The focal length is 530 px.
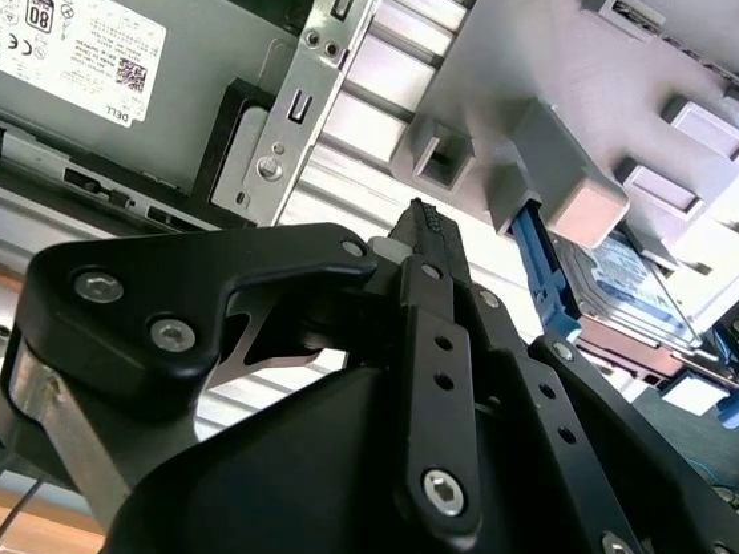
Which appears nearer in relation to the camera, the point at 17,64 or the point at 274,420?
the point at 274,420

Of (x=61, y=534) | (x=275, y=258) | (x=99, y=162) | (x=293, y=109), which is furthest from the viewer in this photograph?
(x=61, y=534)

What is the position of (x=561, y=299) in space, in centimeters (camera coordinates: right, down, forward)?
(9.3, 1.1, 25.2)

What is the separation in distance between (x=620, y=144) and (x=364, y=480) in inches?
13.42

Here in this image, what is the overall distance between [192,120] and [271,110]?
0.04 m

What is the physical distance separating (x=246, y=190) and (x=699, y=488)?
169 millimetres

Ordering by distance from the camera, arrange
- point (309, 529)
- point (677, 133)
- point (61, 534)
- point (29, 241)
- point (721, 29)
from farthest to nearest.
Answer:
point (61, 534), point (29, 241), point (677, 133), point (721, 29), point (309, 529)

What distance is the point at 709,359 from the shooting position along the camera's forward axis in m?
0.26

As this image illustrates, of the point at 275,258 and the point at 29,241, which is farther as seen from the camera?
the point at 29,241

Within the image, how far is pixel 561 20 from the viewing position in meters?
0.31

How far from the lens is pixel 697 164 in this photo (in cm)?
34.4

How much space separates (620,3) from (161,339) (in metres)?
0.31

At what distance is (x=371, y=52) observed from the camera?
1.084 ft

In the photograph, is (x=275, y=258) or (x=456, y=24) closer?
(x=275, y=258)

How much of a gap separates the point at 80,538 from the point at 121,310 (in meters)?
0.99

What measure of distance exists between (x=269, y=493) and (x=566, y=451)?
0.04m

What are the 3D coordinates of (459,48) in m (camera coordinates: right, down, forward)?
(0.056, -0.142, 0.321)

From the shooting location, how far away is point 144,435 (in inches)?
2.83

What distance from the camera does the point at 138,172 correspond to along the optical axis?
21.4cm

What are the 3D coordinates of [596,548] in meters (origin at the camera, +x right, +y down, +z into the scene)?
(0.028, 0.033, 0.064)

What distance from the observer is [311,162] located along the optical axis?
0.37 meters

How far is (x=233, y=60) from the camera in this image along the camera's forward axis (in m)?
0.19

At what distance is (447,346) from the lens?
0.10 meters
